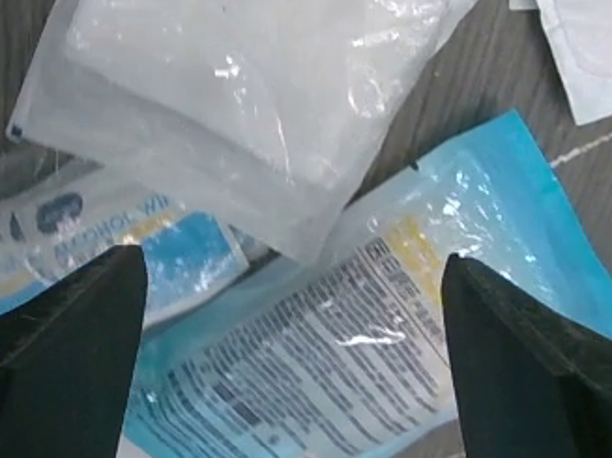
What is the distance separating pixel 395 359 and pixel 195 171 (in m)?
0.083

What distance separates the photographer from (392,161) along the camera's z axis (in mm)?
208

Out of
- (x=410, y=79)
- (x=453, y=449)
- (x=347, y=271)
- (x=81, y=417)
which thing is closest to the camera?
(x=81, y=417)

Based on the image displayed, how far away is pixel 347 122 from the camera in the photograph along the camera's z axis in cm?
18.8

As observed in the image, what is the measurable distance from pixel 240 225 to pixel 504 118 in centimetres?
7.7

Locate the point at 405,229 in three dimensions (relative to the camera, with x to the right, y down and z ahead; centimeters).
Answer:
(2.8, 0.0, 20.8)

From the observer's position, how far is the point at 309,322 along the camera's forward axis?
21.6 centimetres

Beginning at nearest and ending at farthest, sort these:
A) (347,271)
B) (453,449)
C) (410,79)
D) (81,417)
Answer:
(81,417), (410,79), (347,271), (453,449)

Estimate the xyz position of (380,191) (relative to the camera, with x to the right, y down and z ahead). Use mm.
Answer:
(21, -11, 206)

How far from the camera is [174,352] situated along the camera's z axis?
223 millimetres

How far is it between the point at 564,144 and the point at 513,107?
1.02 inches

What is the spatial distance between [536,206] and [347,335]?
0.216ft

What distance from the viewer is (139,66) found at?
0.597ft

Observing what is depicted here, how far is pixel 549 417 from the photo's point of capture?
8.9 centimetres

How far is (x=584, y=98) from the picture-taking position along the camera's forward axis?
193mm

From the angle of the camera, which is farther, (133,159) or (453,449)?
(453,449)

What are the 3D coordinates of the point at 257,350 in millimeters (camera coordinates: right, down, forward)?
(-14, 35, 218)

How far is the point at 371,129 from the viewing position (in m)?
0.188

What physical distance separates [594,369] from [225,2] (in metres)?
0.126

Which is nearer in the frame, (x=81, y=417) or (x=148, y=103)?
(x=81, y=417)

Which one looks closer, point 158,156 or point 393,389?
point 158,156

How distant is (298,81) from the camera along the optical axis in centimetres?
18.6

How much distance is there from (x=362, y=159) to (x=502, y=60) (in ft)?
0.152
